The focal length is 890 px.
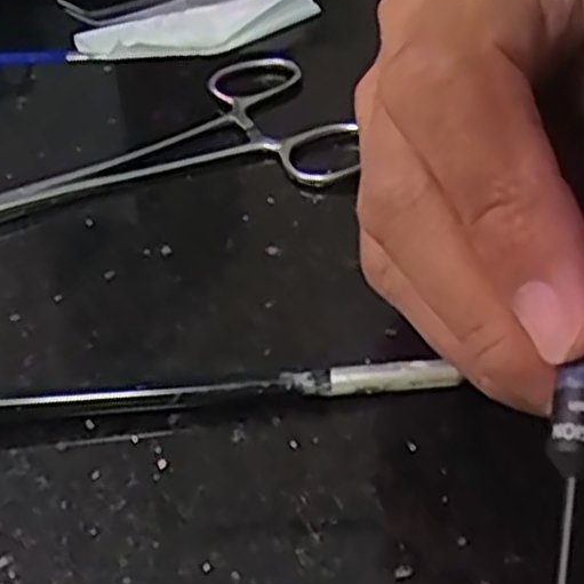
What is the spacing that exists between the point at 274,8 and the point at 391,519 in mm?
268

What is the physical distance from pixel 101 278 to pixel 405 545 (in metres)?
0.106

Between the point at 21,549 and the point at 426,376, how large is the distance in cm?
8.5

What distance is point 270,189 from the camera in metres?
0.250

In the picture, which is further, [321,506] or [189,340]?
[189,340]

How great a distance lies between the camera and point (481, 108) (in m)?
0.124

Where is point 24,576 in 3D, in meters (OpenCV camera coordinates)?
(-0.048, 0.051, 0.165)

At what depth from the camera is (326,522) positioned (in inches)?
6.52

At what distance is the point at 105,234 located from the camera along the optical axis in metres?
0.242

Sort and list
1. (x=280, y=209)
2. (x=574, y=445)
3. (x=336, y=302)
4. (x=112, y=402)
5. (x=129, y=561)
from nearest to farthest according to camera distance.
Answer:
(x=574, y=445)
(x=129, y=561)
(x=112, y=402)
(x=336, y=302)
(x=280, y=209)

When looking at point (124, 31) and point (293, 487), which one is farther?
point (124, 31)

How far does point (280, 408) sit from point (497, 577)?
2.16 inches

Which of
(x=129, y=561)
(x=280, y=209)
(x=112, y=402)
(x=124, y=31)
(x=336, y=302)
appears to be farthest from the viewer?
(x=124, y=31)

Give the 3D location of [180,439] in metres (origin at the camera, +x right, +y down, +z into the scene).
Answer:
(-0.023, 0.030, 0.185)

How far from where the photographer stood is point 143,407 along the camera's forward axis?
0.620 feet

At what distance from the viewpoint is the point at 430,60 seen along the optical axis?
126mm

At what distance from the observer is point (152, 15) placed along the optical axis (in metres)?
0.390

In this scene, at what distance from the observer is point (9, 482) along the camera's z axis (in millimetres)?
180

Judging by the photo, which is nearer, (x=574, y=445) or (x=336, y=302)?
(x=574, y=445)

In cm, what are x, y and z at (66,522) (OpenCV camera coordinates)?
(-4.2, 4.3, 17.2)

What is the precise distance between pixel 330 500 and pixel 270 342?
0.046 metres

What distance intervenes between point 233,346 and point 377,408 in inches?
1.49

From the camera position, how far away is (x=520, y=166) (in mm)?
123
